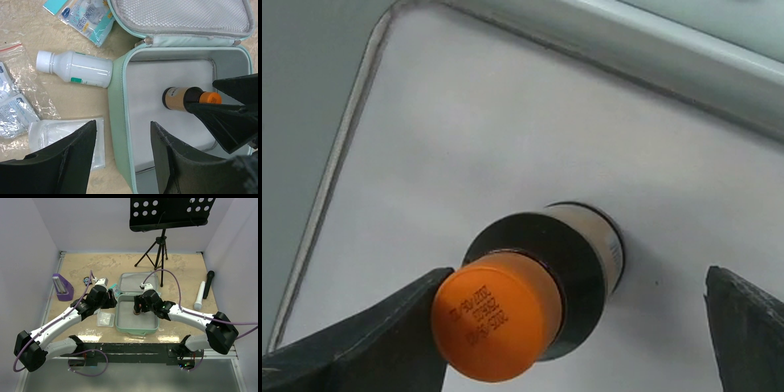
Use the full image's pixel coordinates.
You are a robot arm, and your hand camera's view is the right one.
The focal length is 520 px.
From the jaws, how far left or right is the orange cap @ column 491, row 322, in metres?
left: 0.020
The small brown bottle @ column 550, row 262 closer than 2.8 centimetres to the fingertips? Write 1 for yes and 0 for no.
1
